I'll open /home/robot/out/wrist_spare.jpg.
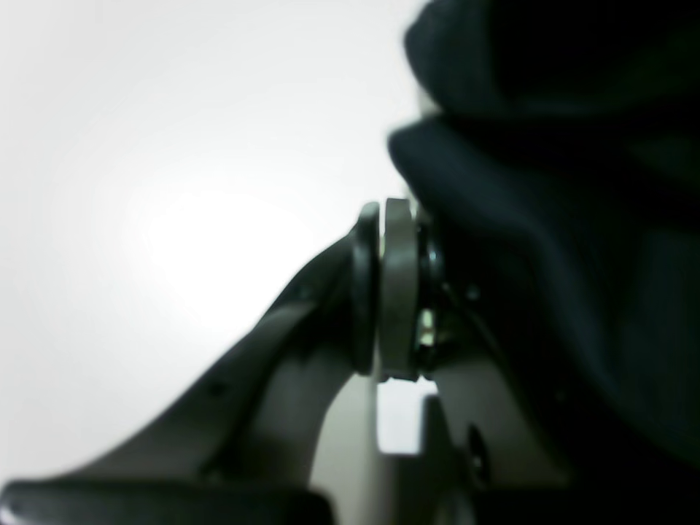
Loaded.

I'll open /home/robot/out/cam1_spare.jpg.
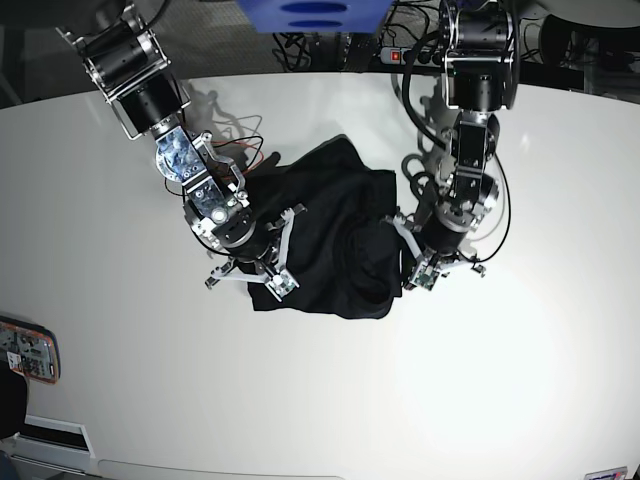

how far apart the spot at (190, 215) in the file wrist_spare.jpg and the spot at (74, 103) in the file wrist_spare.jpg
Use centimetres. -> The Euclidean distance from the spot at (190, 215) in the file wrist_spare.jpg to the spot at (74, 103) in the file wrist_spare.jpg measures 7.2 centimeters.
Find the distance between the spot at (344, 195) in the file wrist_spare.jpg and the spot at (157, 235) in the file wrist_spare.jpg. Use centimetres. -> The vector from the spot at (344, 195) in the file wrist_spare.jpg to the spot at (157, 235) in the file wrist_spare.jpg has a length of 6.6 centimeters.
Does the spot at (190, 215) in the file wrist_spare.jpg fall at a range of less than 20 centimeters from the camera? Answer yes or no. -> Yes.
